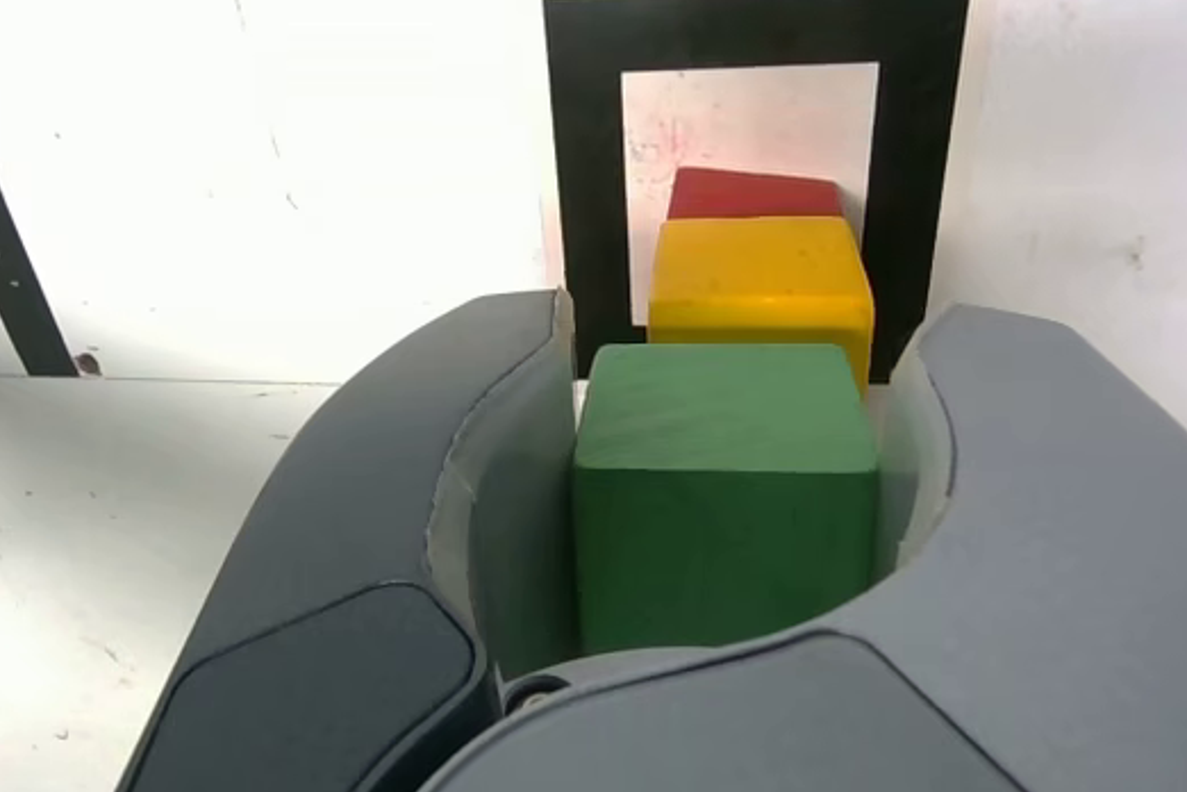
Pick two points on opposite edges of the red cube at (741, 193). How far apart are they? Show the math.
Real size ≈ 4.3 cm
Edge pixels: (671, 193), (842, 193)
Apparent size = 842 - 671 = 171 px
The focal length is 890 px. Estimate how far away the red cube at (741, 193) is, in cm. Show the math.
Distance = focal length · real size / apparent size = 890 · 4.3 / 171 = 22.4 cm
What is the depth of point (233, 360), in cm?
28.3
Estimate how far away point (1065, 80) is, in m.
0.204
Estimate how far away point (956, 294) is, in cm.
23.4
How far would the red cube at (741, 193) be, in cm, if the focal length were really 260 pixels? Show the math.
Distance = focal length · real size / apparent size = 260 · 4.3 / 171 = 6.5 cm
